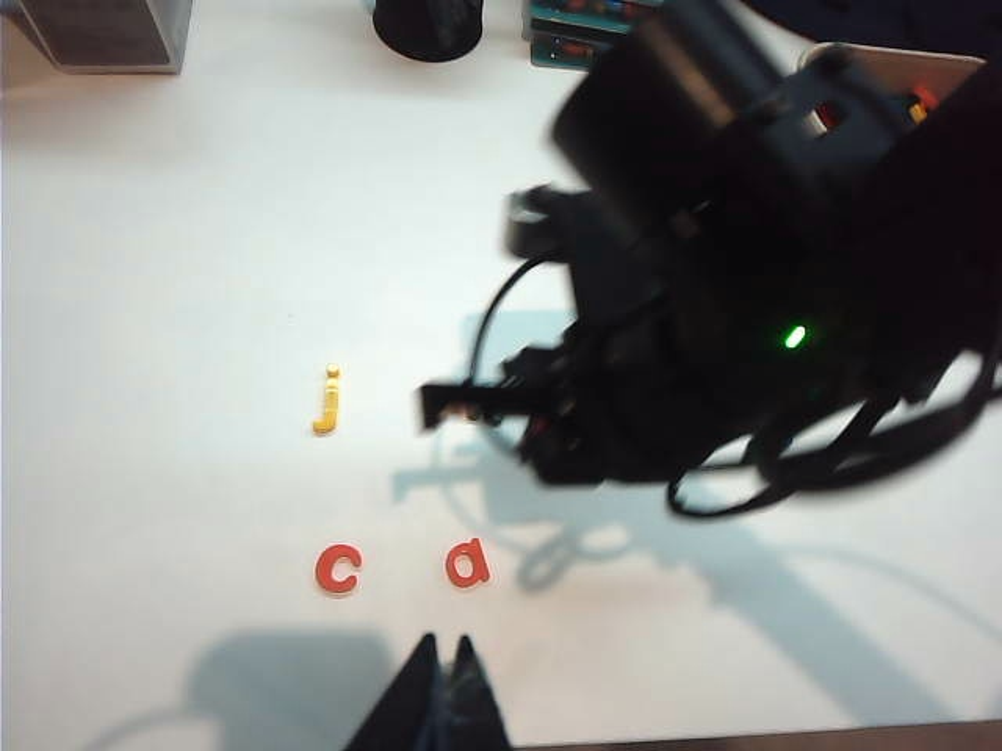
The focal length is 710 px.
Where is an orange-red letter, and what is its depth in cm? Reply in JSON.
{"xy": [472, 548], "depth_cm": 38.2}
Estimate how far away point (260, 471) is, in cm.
38.8
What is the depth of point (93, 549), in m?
0.360
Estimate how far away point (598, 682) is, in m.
0.363
